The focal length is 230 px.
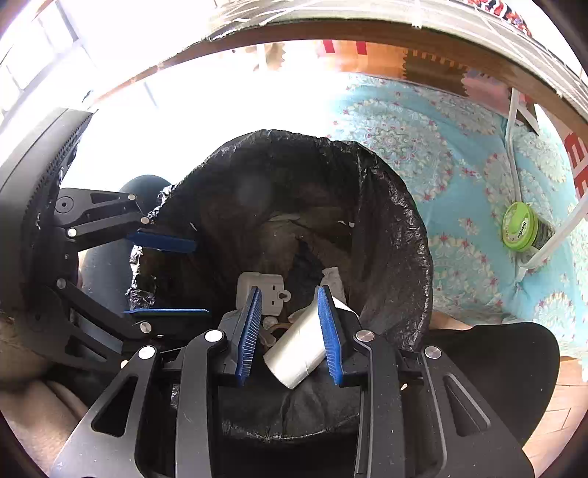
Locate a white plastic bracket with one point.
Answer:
(265,291)

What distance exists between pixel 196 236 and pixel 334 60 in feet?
1.794

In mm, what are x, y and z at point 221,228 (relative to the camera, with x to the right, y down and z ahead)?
(-74, -13, 225)

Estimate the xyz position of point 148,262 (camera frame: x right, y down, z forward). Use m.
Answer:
(-0.125, 0.018, 0.165)

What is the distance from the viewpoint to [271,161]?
0.177 m

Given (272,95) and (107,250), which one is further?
(272,95)

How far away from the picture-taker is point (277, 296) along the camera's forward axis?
267 mm

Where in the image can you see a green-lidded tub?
(518, 226)

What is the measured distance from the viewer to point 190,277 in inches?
8.17

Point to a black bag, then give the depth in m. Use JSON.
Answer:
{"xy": [386, 221], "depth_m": 0.142}

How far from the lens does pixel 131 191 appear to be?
0.845 feet

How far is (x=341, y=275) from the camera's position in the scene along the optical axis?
0.247 metres

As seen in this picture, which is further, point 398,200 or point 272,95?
point 272,95

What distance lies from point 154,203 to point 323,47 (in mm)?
548

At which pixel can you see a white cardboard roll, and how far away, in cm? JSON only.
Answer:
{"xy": [301, 346], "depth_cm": 18.6}

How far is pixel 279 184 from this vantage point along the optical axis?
20.1 cm

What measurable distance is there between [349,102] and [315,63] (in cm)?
22.3

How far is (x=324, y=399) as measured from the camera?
0.129 metres

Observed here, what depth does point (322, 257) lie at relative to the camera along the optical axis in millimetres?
262

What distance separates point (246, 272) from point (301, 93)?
393 millimetres

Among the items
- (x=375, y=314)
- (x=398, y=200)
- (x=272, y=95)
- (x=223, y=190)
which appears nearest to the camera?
(x=398, y=200)
